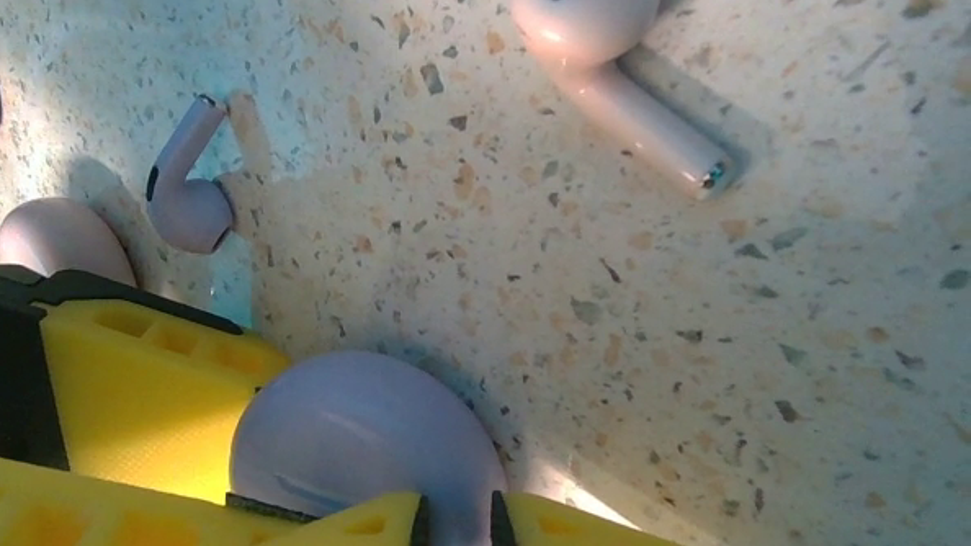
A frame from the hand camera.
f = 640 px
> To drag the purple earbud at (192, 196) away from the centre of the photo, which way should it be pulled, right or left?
left
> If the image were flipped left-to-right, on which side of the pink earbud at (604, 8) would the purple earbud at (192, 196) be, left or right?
right
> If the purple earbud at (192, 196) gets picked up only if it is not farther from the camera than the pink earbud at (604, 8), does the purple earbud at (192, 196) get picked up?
no
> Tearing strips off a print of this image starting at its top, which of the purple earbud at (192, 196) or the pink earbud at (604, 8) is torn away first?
the pink earbud
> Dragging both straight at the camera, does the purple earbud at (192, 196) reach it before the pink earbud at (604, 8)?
no
